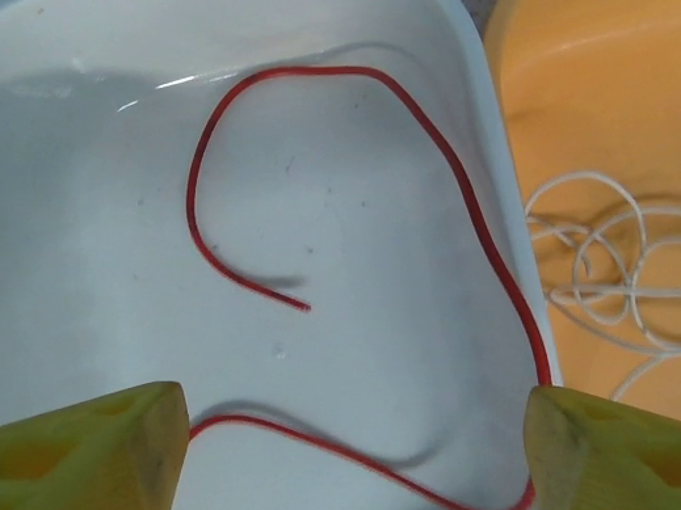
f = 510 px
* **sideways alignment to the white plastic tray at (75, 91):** left: 10 cm
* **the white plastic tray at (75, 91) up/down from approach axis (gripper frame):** up: 3 cm
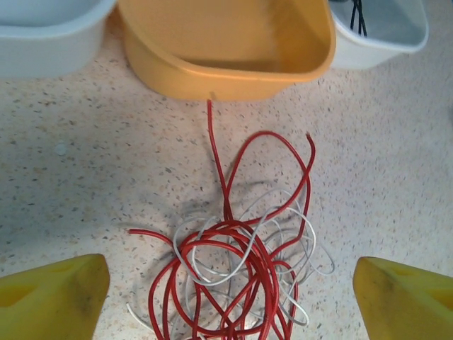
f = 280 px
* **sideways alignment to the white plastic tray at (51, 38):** left: 9 cm
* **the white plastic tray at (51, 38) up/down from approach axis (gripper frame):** up: 7 cm
